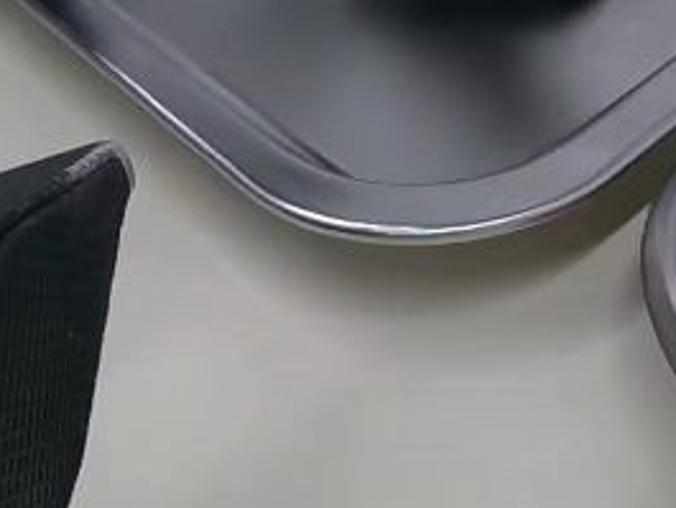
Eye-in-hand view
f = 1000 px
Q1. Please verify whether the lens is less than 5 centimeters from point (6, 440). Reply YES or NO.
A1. NO

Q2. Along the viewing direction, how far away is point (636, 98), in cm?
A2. 18.3 centimeters

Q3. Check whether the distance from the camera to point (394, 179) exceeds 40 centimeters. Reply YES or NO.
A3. NO

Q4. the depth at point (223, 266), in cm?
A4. 20.6 centimeters

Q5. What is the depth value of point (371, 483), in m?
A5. 0.167 meters

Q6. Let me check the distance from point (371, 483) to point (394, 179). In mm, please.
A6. 71 millimeters

